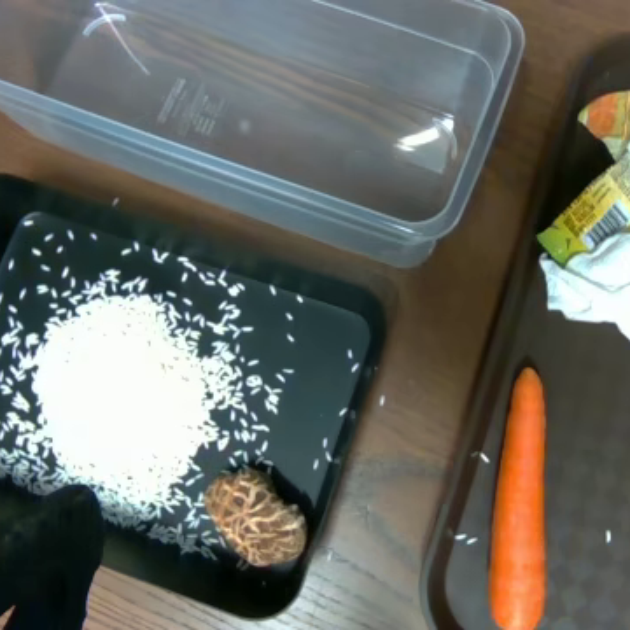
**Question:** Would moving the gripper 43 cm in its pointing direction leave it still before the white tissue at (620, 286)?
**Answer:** no

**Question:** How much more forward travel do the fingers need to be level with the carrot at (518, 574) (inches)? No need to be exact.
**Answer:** about 5 in

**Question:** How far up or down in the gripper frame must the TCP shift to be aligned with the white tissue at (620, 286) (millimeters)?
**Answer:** 56 mm down

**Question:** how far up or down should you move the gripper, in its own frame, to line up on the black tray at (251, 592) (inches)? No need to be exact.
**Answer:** 8 in down

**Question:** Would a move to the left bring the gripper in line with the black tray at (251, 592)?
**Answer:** yes

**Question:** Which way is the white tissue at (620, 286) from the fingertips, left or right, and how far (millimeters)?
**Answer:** 142 mm to the right

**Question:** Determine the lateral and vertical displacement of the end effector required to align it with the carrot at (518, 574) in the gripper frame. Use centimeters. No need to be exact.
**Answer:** 8 cm to the right / 18 cm down

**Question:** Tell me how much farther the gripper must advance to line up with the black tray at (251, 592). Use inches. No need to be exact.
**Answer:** about 6 in

